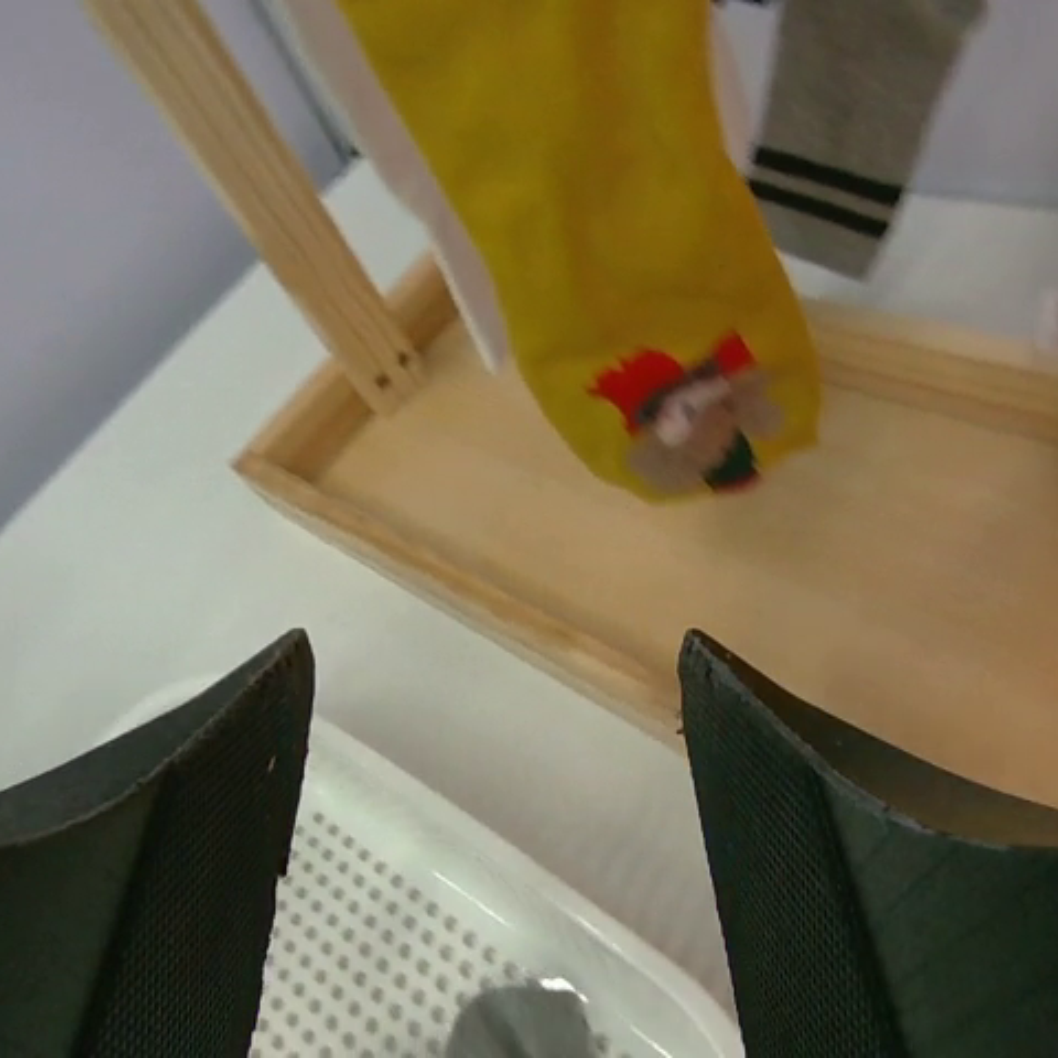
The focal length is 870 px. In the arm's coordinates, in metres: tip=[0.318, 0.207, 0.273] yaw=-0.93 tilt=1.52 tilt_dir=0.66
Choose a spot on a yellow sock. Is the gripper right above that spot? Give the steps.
Yellow sock: at (558, 115)
Spot straight below the gripper: (724, 953)
Gap right in the picture ≈ 0.027 m, after correcting for the viewing angle (in raw pixels, the point is left of the landing spot)
Gap up in the picture ≈ 0.113 m
Picture right, in the arm's axes = (cos(yaw), sin(yaw)) = (cos(-0.93), sin(-0.93)) = (0.598, -0.802)
Picture up, in the arm's axes = (-sin(yaw), cos(yaw)) = (0.802, 0.598)
Move = gap right × picture right + gap up × picture up = 0.027 × (0.598, -0.802) + 0.113 × (0.802, 0.598) = (0.107, 0.046) m
Target = tip + move = (0.318, 0.207) + (0.107, 0.046) = (0.425, 0.253) m
Distance to move = √(0.107² + 0.046²) = 0.116 m
Lined up (within 0.02 m)? 0.116 ≥ 0.02, so no
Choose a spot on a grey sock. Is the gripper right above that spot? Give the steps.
Grey sock: at (862, 65)
Spot straight below the gripper: (724, 953)
Gap right in the picture ≈ 0.120 m
Gap up in the picture ≈ 0.240 m
Picture right, in the arm's axes = (cos(yaw), sin(yaw)) = (cos(-0.93), sin(-0.93)) = (0.598, -0.802)
Picture up, in the arm's axes = (-sin(yaw), cos(yaw)) = (0.802, 0.598)
Move = gap right × picture right + gap up × picture up = 0.120 × (0.598, -0.802) + 0.240 × (0.802, 0.598) = (0.264, 0.047) m
Target = tip + move = (0.318, 0.207) + (0.264, 0.047) = (0.582, 0.254) m
Distance to move = √(0.264² + 0.047²) = 0.268 m
Lined up (within 0.02 m)? 0.268 ≥ 0.02, so no
